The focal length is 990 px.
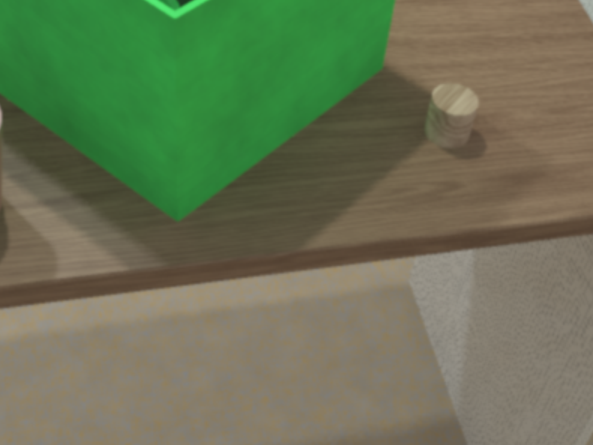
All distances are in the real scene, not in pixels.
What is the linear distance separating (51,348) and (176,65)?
1147 mm

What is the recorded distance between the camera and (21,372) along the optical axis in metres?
1.76

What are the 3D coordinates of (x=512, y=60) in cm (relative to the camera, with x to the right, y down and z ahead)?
(23.8, -17.8, 107.4)

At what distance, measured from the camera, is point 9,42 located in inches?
35.51

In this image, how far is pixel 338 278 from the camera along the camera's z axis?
1943 millimetres

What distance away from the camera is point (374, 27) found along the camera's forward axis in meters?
0.98

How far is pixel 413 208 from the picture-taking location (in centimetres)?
91.7

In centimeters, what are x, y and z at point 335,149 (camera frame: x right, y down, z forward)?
(3.8, -7.0, 95.9)

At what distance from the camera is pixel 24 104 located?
95.0cm

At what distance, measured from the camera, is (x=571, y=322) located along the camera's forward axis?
50.17 inches

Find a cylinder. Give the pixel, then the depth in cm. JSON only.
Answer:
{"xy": [451, 115], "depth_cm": 94.2}

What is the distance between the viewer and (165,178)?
854mm
